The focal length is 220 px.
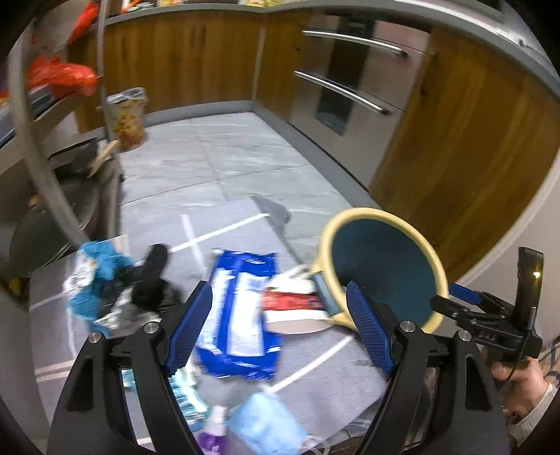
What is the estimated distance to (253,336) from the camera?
0.734 feet

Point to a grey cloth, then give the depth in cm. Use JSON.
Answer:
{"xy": [326, 385], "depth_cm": 20.8}

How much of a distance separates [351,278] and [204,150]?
0.852m

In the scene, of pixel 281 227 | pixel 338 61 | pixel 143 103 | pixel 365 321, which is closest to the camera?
pixel 365 321

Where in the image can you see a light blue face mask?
[263,427]

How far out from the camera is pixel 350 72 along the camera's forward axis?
0.580m

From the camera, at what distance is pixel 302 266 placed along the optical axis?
1.055 ft

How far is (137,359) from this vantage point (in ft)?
0.166

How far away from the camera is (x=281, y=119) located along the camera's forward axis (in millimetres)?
1077

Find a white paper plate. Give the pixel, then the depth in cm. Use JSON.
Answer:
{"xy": [298, 323], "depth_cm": 22.7}

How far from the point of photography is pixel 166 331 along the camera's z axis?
0.069 metres

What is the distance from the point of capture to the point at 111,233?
0.456 m

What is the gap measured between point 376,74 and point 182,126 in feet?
3.569

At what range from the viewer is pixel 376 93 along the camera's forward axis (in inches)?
21.01

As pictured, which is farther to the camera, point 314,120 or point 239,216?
point 314,120

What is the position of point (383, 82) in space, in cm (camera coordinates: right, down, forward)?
(32.9, -45.8, 48.9)

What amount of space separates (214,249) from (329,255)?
173 millimetres

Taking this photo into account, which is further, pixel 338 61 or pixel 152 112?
pixel 152 112

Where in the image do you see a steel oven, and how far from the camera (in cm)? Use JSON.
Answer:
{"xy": [350, 87], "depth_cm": 61.4}

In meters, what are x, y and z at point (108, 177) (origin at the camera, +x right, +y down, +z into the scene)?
(-0.587, -0.182, 0.562)

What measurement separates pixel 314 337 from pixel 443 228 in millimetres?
498
